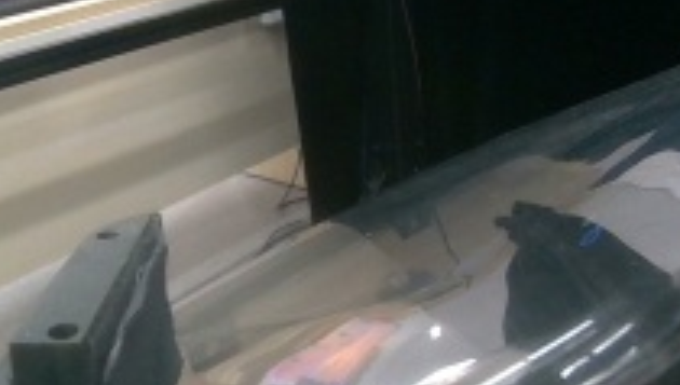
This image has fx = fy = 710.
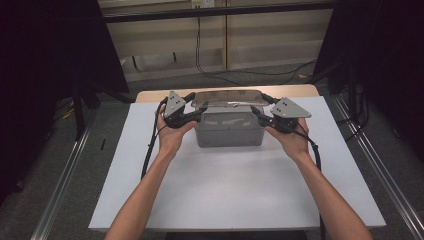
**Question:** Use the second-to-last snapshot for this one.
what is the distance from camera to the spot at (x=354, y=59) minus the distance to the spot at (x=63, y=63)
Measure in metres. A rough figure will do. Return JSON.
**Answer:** {"result_m": 0.5}

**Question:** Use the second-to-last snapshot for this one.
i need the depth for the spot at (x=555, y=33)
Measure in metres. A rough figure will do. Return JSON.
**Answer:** {"result_m": 1.4}

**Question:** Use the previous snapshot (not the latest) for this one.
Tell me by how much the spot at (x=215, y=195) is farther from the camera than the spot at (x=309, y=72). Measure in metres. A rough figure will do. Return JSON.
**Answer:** {"result_m": 0.8}

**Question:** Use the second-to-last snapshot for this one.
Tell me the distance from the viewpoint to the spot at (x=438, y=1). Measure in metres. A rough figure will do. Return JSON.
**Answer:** {"result_m": 1.4}

